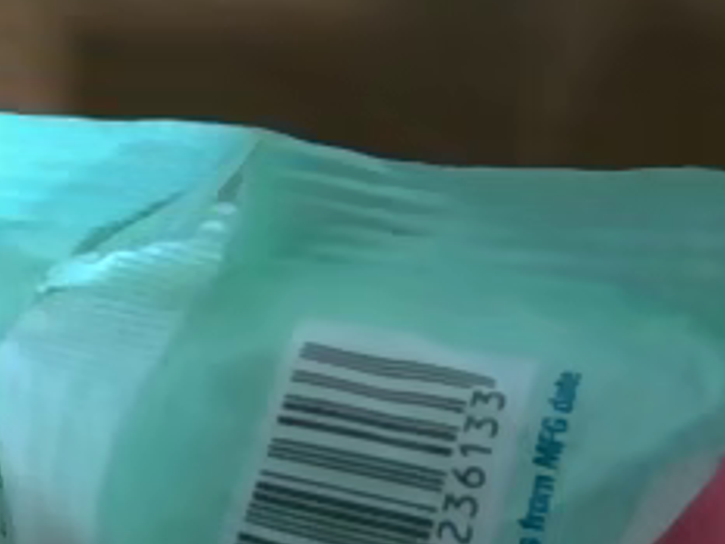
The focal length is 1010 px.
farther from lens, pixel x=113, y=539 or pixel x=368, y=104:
pixel x=368, y=104
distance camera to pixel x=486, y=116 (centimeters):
16.1
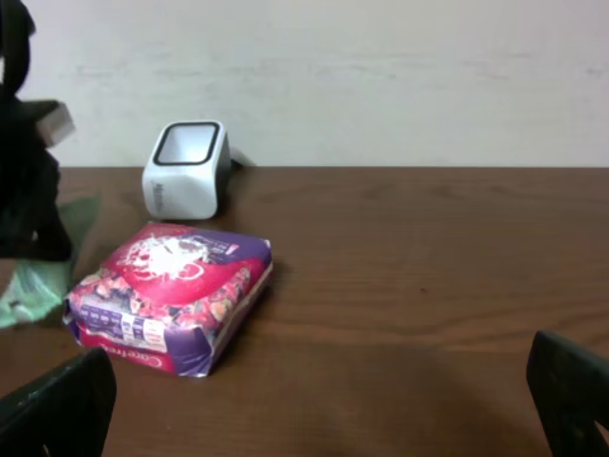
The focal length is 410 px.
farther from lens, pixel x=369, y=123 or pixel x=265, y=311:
pixel x=369, y=123
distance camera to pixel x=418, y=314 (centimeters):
34.2
